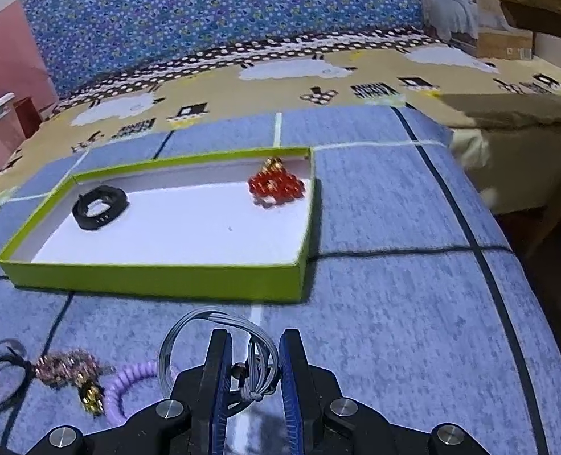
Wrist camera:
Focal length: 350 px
### Q: distance between the red bead ornament at x=276, y=185 and the green-rimmed white tray at x=164, y=278?
128 mm

### Distance from pixel x=53, y=116 to pixel x=209, y=410?
1416 mm

### Seen from the camera, which is farther off, the red bead ornament at x=276, y=185 or the green-rimmed white tray at x=164, y=278?
the red bead ornament

### How much farther off is pixel x=263, y=326 than pixel x=209, y=410?
132 mm

### What's the distance from my viewpoint to pixel x=491, y=13?
869 mm

### Roughly how far is pixel x=263, y=326 from pixel x=491, y=13 in the actual scene?
1276 mm

